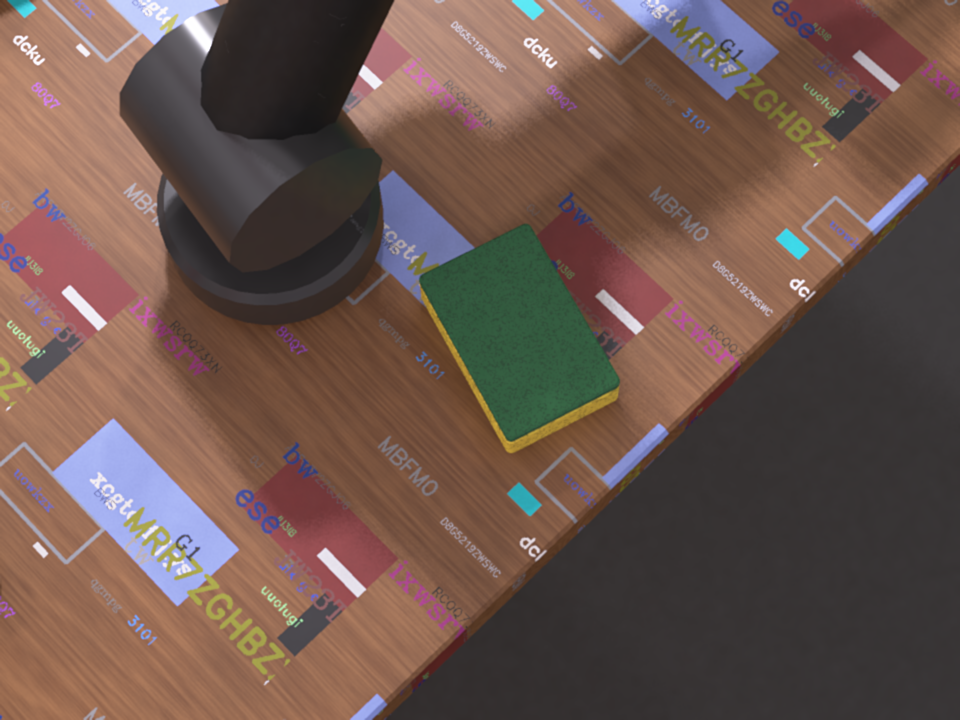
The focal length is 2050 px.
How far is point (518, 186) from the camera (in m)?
0.994
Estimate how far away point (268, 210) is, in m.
0.858
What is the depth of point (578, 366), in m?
0.937
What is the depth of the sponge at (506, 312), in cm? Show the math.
True span: about 9.3 cm
Edge pixels: (471, 250), (568, 424)
Apparent span = sqrt((568 - 471)^2 + (424 - 250)^2) = 199 px
Distance = focal length * true span / apparent span = 2050 * 9.3 / 199 = 95.8 cm
